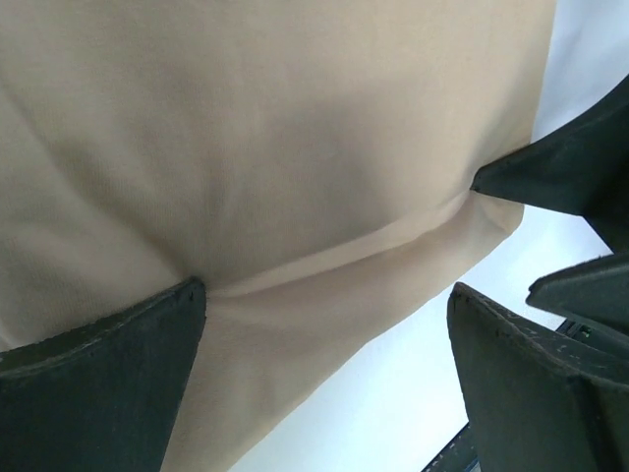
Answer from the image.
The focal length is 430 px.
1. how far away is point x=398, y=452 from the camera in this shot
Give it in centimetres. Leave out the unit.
30.0
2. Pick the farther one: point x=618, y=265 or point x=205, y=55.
point x=618, y=265
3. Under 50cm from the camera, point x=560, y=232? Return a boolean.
true
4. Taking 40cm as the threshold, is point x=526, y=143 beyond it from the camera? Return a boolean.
false
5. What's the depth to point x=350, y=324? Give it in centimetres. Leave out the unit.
19.3
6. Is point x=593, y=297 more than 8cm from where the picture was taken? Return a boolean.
true
